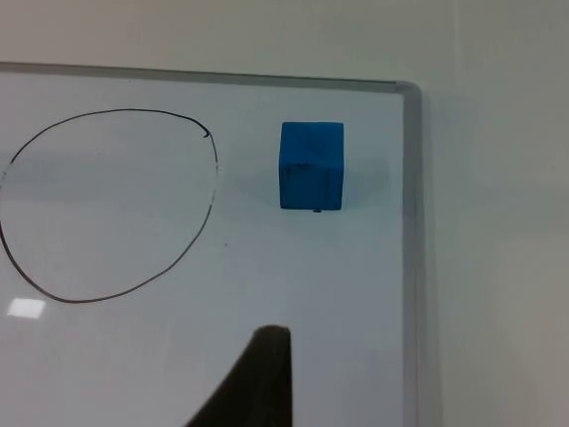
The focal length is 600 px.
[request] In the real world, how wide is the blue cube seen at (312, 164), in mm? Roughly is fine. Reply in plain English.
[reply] The true width of the blue cube seen at (312, 164) is 48mm.
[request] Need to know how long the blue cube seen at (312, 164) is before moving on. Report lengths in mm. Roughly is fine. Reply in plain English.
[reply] The estimate for the length of the blue cube seen at (312, 164) is 69mm.
